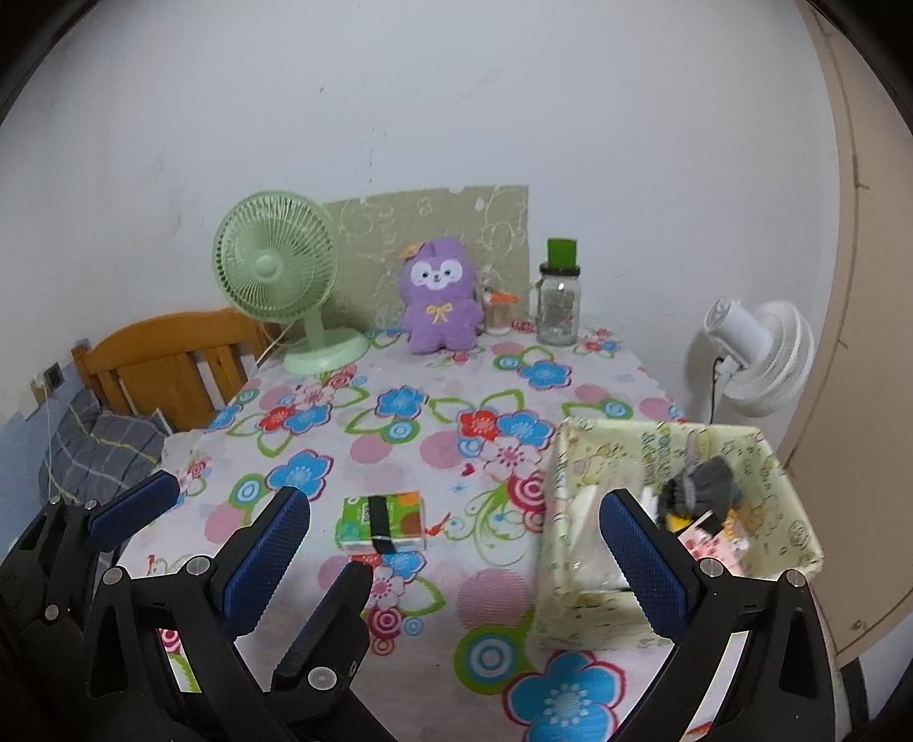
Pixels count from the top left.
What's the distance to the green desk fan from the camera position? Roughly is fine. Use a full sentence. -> Seen from the camera, the green desk fan lies at a depth of 43 cm.
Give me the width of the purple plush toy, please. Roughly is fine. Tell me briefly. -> The purple plush toy has a width of 13 cm.
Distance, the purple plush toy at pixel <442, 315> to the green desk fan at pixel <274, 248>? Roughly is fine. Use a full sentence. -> The distance of the purple plush toy at pixel <442, 315> from the green desk fan at pixel <274, 248> is about 30 cm.
